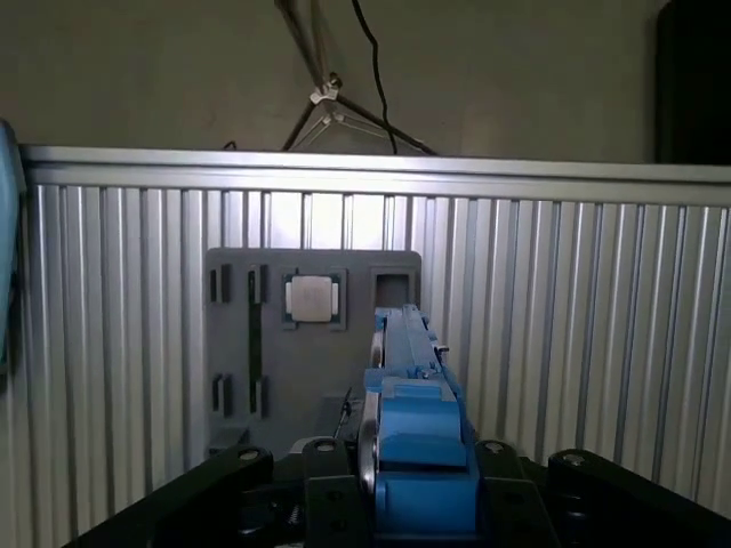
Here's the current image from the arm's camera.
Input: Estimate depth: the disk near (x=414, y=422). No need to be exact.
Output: around 11 centimetres
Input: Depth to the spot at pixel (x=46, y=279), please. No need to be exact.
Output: around 44 centimetres
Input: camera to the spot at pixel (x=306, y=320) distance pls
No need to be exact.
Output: around 42 centimetres
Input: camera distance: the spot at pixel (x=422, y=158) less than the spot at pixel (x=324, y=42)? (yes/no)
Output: yes
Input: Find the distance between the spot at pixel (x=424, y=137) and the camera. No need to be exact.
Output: around 120 centimetres
